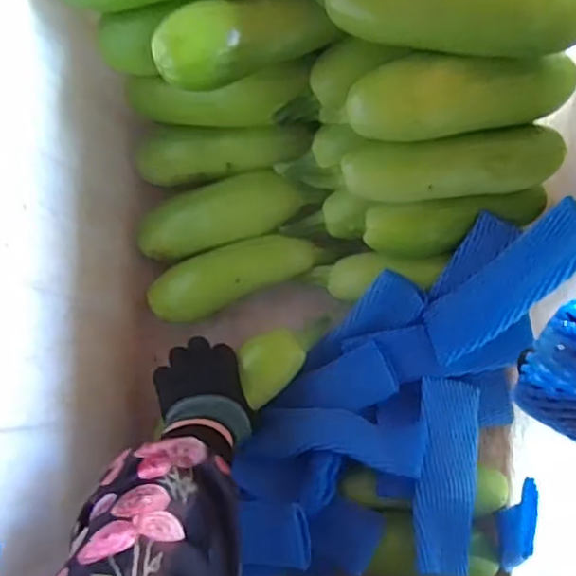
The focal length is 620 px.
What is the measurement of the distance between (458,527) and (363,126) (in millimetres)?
363

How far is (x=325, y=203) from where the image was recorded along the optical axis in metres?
0.645

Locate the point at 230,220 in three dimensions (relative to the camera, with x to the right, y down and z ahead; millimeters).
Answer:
(-54, -64, 646)

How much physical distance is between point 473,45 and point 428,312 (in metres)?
0.229

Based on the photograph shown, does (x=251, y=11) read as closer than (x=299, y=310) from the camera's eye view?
Yes

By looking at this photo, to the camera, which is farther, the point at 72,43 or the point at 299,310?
the point at 299,310

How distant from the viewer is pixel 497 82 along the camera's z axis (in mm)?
481

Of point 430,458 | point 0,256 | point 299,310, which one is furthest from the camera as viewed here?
point 299,310

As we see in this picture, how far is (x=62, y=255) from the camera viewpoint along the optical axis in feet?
1.872

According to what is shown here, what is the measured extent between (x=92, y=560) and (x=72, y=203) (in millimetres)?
345

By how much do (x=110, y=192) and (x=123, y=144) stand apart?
55 mm

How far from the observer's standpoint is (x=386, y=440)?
1.852 ft

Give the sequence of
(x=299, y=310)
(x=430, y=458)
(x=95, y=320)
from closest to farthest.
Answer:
(x=430, y=458) < (x=95, y=320) < (x=299, y=310)

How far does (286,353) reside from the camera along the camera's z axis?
2.082 ft

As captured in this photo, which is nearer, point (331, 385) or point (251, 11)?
point (251, 11)

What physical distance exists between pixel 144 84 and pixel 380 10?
235 mm

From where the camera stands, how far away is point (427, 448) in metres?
0.553

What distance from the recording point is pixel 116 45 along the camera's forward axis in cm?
57.7

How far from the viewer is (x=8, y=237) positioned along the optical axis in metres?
0.504

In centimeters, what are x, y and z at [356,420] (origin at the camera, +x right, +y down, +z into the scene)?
(6.9, 13.2, 59.1)

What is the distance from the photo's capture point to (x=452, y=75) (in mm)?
475

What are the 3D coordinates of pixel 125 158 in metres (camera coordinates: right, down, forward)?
(-0.161, -0.126, 0.674)

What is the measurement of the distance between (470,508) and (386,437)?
0.104 meters
